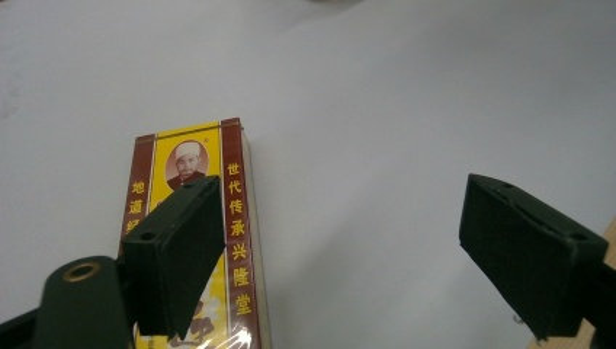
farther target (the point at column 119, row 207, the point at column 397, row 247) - the point at column 119, row 207
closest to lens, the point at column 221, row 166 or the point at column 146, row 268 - the point at column 146, row 268
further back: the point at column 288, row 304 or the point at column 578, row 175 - the point at column 578, row 175
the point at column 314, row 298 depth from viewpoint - 0.143 m
